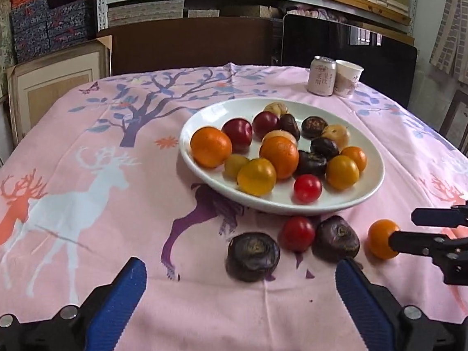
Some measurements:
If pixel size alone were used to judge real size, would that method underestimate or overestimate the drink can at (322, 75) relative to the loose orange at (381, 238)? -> underestimate
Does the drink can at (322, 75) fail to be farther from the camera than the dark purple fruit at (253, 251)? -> no
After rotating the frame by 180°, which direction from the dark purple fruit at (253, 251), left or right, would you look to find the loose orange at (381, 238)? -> left
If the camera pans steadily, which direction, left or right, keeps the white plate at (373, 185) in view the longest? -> right
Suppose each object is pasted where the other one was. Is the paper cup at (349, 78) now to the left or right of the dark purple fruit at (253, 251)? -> left
